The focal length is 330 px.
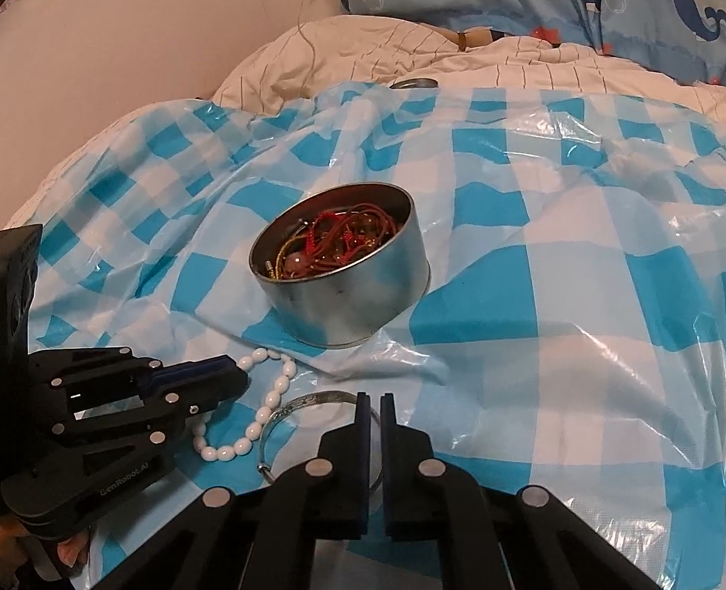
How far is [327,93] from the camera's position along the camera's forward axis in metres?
0.454

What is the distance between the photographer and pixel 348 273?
143mm

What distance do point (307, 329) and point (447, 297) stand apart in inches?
2.92

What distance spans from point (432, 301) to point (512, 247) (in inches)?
1.94

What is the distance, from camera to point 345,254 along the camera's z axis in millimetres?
185

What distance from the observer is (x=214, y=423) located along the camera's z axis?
0.158 metres

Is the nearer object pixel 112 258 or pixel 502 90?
pixel 112 258

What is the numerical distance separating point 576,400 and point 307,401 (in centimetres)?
12.6

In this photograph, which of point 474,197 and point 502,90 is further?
point 502,90

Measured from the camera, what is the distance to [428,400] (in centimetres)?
13.9

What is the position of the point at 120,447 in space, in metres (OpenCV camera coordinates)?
(-0.098, 0.057, 0.093)

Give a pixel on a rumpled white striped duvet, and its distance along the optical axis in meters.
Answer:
(480,68), 0.554 meters

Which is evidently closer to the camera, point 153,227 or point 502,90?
point 153,227

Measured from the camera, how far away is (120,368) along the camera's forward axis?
0.454 feet

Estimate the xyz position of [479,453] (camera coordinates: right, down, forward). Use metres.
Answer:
(0.047, 0.064, 0.117)

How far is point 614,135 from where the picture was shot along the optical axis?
0.863 feet

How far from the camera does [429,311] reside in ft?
0.476

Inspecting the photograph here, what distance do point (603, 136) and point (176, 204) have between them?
53.6 cm
